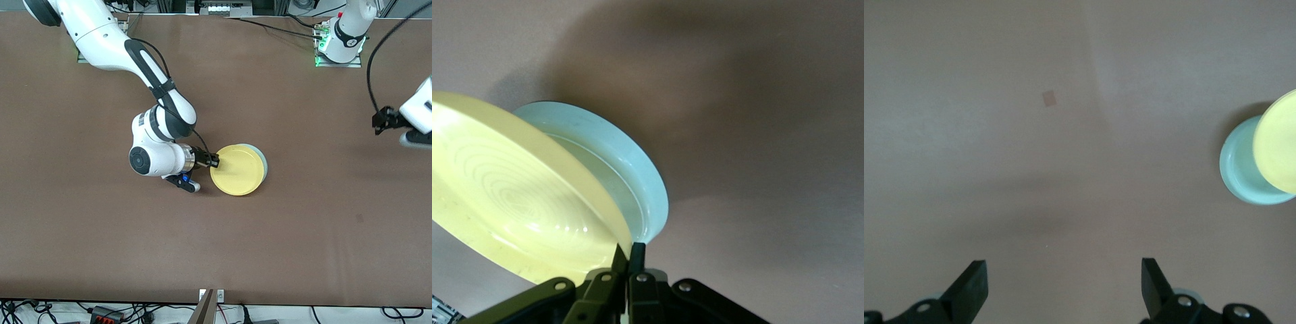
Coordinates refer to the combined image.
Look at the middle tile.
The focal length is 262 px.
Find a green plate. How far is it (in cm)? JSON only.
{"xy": [635, 182], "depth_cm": 19.6}
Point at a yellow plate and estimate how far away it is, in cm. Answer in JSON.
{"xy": [507, 203], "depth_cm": 18.5}
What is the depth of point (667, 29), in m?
0.15
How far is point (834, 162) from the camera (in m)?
0.16
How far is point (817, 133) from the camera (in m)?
0.15
